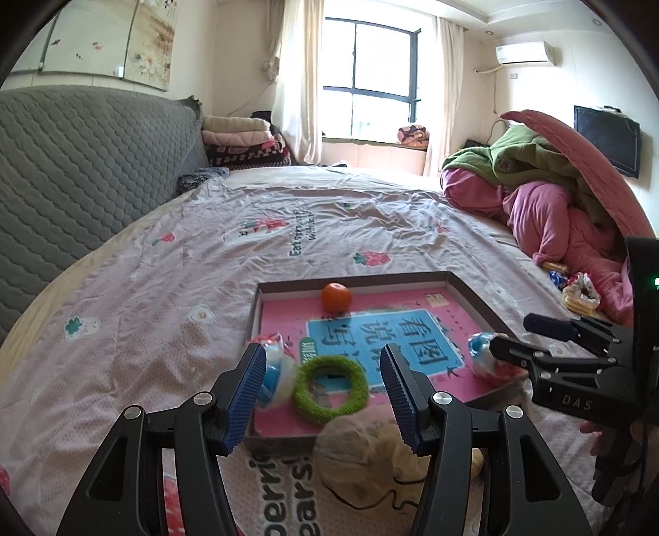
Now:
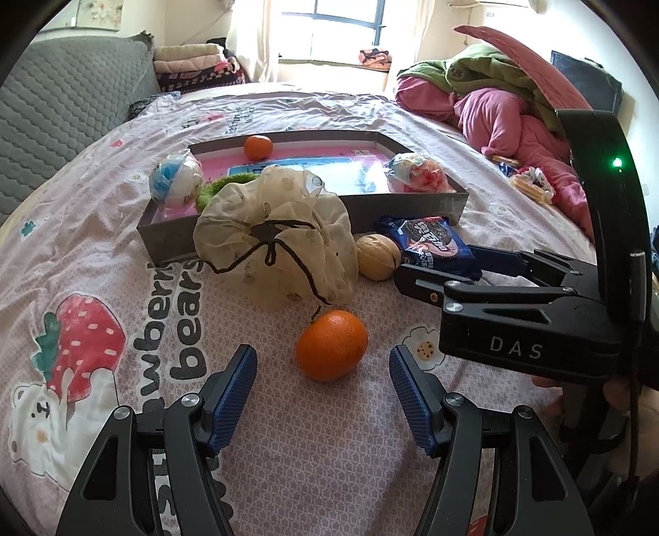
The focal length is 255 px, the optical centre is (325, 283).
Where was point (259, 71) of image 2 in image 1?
[304, 150]
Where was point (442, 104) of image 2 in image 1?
[491, 199]
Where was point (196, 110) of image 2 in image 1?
[250, 206]
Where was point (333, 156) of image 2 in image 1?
[410, 306]
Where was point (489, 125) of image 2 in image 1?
[539, 228]
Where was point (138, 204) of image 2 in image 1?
[212, 361]
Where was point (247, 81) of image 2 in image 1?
[293, 161]
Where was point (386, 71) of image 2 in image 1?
[424, 149]
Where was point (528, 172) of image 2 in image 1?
[577, 281]
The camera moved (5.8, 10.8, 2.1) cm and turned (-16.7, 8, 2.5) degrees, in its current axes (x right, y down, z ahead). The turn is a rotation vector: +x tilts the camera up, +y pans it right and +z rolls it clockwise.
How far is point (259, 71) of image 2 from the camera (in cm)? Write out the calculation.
Same point in image 1: (304, 150)
Lens distortion: too large to triangulate
Estimated depth ≈ 172.6 cm
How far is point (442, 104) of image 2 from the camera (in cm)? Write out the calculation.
Same point in image 1: (491, 199)
Lens distortion: too large to triangulate
Estimated depth ≈ 69.5 cm
